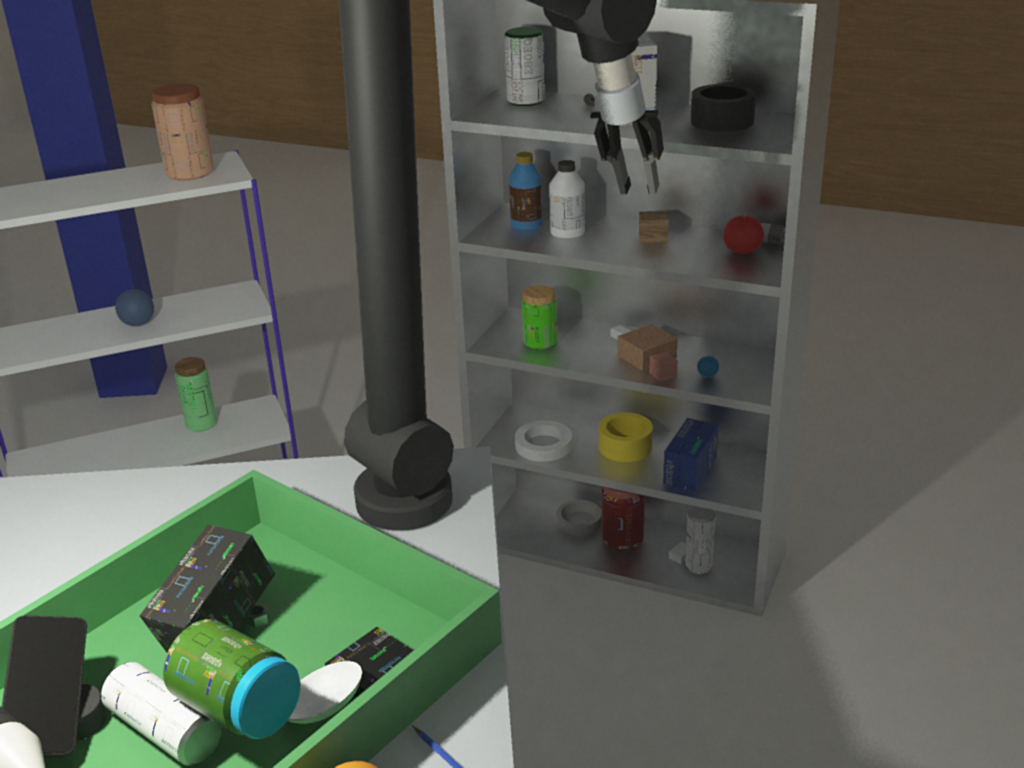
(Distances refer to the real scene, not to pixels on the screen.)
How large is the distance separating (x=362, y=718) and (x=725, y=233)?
1.158 meters

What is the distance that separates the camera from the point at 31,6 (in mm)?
2570

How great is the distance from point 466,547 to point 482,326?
2.873ft

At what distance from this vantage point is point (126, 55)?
16.095 feet

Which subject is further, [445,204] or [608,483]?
[445,204]

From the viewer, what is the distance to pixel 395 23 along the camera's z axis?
4.050 feet

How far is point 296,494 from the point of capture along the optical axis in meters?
1.451

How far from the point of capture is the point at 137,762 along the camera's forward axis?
118.5 centimetres

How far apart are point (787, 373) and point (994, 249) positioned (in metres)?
1.959

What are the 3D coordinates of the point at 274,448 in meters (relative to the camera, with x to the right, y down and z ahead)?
(-0.565, 0.153, 2.826)

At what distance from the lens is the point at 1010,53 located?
356.7 centimetres

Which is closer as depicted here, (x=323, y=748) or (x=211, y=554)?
(x=323, y=748)

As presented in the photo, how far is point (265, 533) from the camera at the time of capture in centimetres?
150.4

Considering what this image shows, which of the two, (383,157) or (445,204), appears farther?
(445,204)

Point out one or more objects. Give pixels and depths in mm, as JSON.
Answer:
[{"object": "box", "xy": [209, 585], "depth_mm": 1279}, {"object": "jar", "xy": [232, 679], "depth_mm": 1108}]

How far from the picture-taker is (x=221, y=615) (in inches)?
50.86

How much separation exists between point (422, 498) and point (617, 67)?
0.594 m

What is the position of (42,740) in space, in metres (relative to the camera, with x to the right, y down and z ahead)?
(-0.461, 0.350, 1.167)
